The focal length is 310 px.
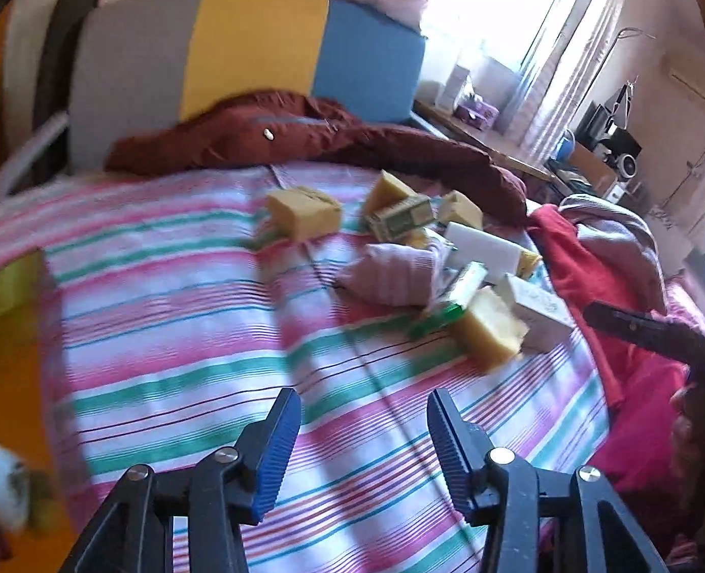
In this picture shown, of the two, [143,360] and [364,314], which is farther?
[364,314]

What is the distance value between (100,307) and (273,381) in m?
0.165

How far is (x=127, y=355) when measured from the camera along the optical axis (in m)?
0.184

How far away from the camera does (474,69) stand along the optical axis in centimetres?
118.1

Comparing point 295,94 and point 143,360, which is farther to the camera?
point 295,94

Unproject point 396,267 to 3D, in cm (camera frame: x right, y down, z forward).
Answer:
(3.7, -1.6, 26.2)

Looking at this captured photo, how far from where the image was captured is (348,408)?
0.208 metres

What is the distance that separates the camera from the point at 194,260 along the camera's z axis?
26.1cm

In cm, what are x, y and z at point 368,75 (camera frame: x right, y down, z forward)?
(4.5, -67.6, 83.4)

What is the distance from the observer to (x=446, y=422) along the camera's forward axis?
0.299ft

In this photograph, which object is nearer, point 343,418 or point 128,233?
point 343,418

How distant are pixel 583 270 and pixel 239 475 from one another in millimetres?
551

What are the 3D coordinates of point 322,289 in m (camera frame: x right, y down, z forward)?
(-0.026, 0.002, 0.276)

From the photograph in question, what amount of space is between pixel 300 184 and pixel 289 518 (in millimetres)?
374

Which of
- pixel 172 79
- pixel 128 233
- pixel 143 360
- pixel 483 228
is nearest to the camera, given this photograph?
pixel 143 360

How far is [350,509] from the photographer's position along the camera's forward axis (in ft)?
0.528

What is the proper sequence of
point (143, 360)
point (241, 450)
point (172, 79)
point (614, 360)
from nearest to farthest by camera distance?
point (241, 450), point (143, 360), point (614, 360), point (172, 79)

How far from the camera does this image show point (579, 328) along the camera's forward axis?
1.155 ft

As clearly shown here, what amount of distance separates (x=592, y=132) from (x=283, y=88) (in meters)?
2.435

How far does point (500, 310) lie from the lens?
28.3cm

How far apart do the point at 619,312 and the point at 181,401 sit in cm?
28.9

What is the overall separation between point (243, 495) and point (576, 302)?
0.488m

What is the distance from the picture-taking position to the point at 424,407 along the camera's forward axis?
22.6cm
